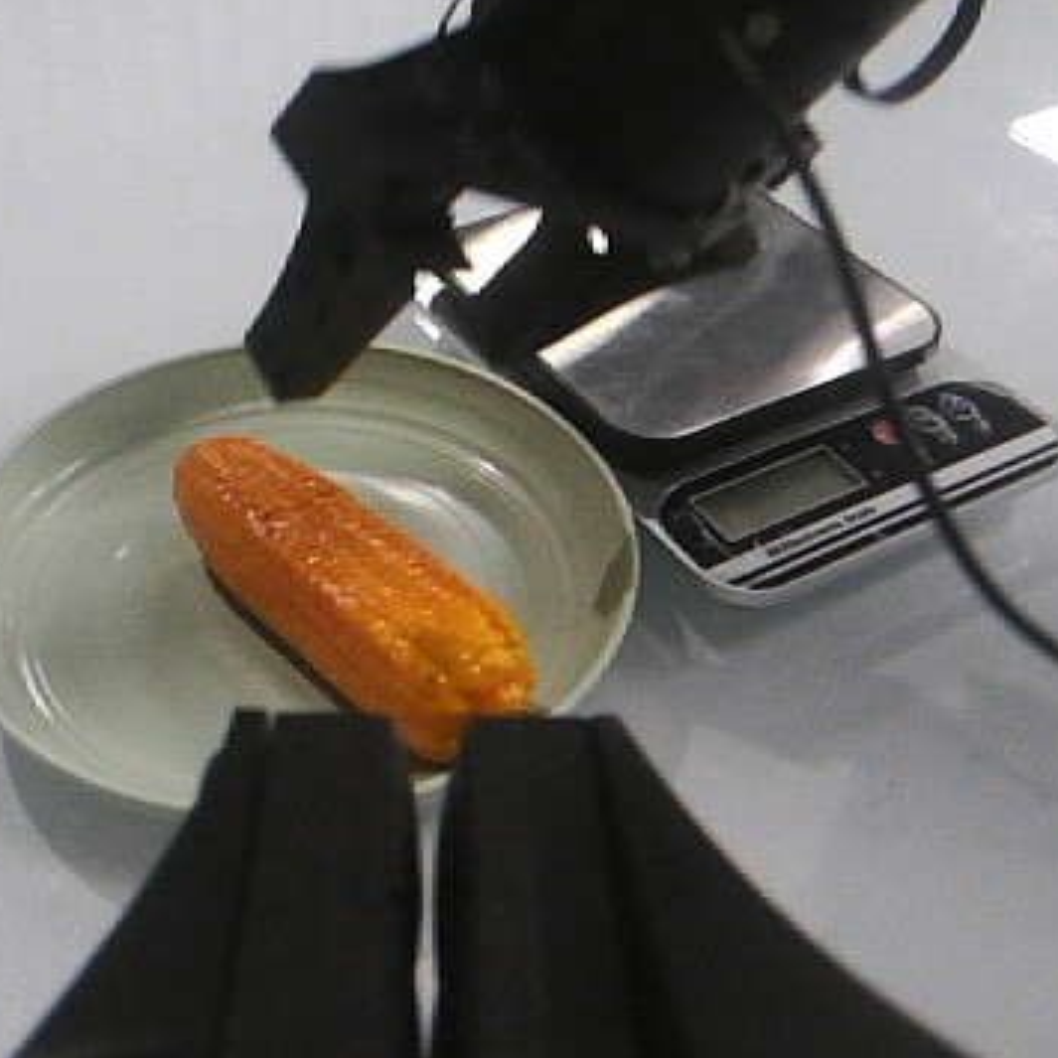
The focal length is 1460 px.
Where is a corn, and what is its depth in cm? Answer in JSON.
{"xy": [350, 594], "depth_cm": 38.2}
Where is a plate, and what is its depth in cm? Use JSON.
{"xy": [61, 600], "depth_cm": 42.7}
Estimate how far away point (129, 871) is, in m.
0.37
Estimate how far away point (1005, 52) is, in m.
0.76
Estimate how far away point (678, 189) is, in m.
0.30
